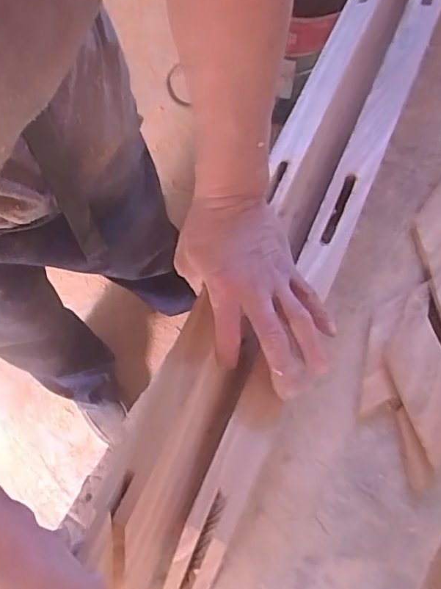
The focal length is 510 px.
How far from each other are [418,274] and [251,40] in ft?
1.090

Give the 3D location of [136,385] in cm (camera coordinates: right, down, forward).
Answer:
(-20.0, 21.3, 118.0)

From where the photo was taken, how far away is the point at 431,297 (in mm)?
556

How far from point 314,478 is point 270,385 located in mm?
123

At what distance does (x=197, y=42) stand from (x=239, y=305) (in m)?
0.201

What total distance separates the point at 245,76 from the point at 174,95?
118.1 cm

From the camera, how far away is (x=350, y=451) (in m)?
0.505

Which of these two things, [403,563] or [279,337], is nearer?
[279,337]

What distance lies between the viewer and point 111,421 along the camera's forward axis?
1.123m

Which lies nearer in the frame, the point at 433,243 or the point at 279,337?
the point at 279,337

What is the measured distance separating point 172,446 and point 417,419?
0.806ft

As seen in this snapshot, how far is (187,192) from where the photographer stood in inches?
58.50

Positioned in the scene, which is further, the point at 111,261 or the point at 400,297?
the point at 111,261

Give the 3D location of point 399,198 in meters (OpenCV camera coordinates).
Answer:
(0.204, -0.111, 0.615)

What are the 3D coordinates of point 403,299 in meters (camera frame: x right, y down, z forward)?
(0.187, 0.005, 0.551)

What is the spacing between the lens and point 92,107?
1.734 feet

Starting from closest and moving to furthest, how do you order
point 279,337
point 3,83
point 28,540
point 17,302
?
point 3,83, point 28,540, point 279,337, point 17,302

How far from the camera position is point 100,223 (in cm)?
63.3

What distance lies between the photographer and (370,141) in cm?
54.0

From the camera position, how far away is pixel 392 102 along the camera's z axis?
560mm

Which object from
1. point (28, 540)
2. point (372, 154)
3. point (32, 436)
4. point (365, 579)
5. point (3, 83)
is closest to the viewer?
point (3, 83)

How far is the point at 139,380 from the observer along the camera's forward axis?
118.9 cm

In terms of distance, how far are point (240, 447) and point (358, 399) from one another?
153mm
